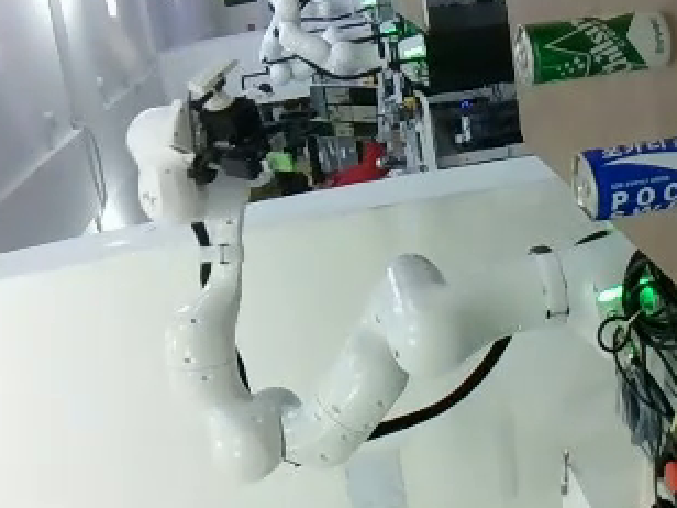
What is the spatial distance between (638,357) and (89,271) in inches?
59.67

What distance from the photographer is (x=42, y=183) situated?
338.7 cm

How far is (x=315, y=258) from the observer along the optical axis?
206.4 cm

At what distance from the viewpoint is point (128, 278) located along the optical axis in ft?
6.87

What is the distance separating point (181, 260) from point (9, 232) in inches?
51.23

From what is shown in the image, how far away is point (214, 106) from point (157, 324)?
1.18 m

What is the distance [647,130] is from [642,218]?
9.8cm

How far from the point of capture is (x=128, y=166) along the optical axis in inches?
179.97

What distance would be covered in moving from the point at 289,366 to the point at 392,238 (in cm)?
46.3

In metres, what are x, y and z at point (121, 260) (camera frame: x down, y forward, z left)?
(0.013, 2.075, 0.579)

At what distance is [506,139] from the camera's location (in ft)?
12.03

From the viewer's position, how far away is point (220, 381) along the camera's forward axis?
3.454ft

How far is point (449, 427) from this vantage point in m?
2.32

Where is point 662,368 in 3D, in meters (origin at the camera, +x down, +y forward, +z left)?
(0.156, 1.029, -0.447)

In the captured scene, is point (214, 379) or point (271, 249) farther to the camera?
point (271, 249)

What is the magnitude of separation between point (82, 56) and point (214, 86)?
3.28m

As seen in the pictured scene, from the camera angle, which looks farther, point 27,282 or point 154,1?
point 154,1

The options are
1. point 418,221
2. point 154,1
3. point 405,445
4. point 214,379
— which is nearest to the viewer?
point 214,379

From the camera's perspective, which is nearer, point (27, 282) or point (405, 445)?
point (27, 282)

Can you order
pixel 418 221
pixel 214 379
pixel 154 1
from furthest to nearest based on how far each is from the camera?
pixel 154 1, pixel 418 221, pixel 214 379

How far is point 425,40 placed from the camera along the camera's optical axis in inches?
115.06

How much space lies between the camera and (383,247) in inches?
81.07

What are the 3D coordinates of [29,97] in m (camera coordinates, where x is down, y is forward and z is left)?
(-0.703, 3.346, 1.385)
